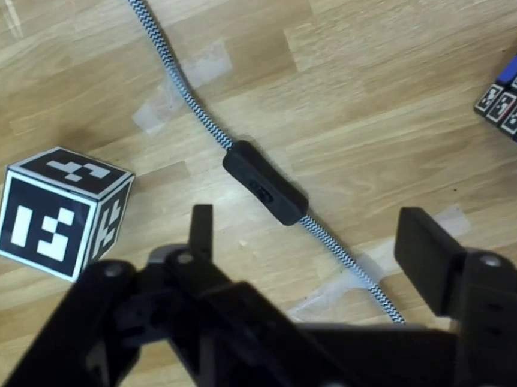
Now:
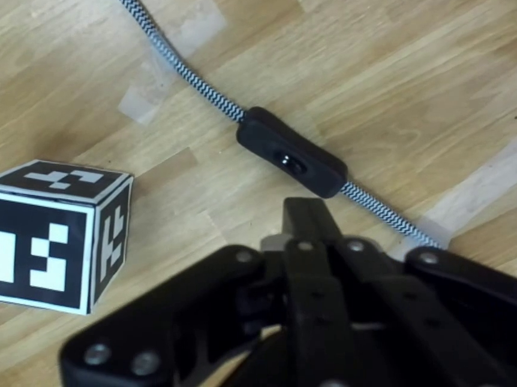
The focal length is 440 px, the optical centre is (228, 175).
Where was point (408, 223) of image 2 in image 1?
[350, 257]
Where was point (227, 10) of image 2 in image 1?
[234, 57]
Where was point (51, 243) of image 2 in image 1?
[58, 223]
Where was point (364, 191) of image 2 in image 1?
[319, 225]
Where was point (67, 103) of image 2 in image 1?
[91, 106]
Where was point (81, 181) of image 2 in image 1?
[91, 175]
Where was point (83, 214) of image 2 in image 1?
[87, 206]
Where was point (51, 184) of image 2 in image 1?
[66, 175]
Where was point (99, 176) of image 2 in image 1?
[106, 172]
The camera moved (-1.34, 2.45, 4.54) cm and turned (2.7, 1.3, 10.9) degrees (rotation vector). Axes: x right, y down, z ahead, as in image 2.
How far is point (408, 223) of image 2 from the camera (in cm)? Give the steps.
In image 1: (350, 257)
Lens distortion: small
Corrected for the turn = (350, 257) rotated by (-2.7, -1.3, -10.9) degrees = (356, 254)
Disparity in x = 356 - 408 = -52 px
Pixels from centre = 356 - 228 = 128 px
Depth = (focal length × move right - pixels from centre × move ahead) / disparity = (440 × (-1.34) - 128 × 4.54) / (-52) = (-589.6 - 581.12) / (-52) = -1170.72 / (-52) = 22.5 cm
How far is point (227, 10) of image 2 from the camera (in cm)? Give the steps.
In image 1: (234, 57)
Lens distortion: small
Corrected for the turn = (234, 57) rotated by (-2.7, -1.3, -10.9) degrees = (204, 81)
Disparity in y = 81 - 10 = 71 px
Pixels from centre = 81 - 175 = -94 px
Depth = (focal length × move down - pixels from centre × move ahead) / disparity = (440 × 2.45 - (-94) × 4.54) / 71 = (1078 - (-426.76)) / 71 = 1504.76 / 71 = 21.2 cm
